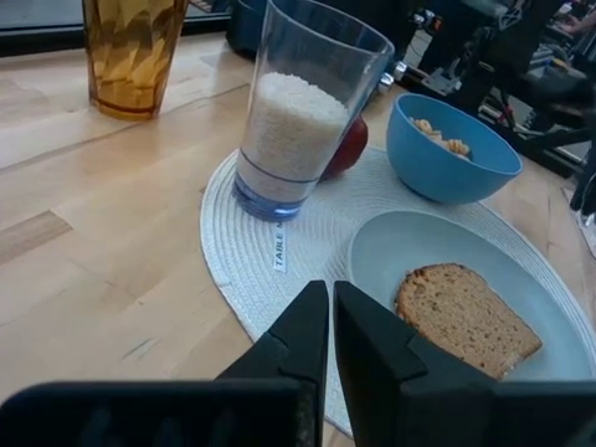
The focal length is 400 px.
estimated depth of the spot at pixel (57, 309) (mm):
208
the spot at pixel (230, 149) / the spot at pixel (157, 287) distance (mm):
178
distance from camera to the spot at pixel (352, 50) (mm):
231
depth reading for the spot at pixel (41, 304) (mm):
207
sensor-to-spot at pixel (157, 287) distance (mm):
240
